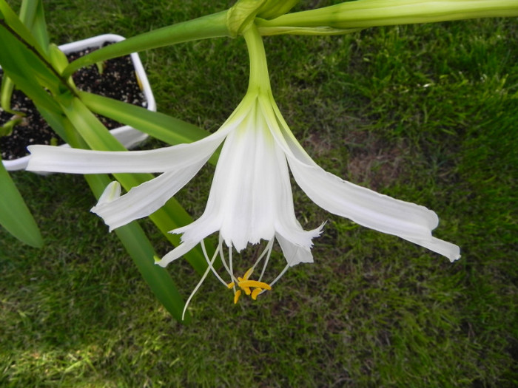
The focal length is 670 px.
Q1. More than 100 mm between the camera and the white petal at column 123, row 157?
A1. yes

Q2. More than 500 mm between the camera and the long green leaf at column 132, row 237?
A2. no

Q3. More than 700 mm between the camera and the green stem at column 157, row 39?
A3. no

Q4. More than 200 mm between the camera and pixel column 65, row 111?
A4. yes

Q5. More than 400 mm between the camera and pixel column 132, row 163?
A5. no

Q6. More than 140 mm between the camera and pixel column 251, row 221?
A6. yes

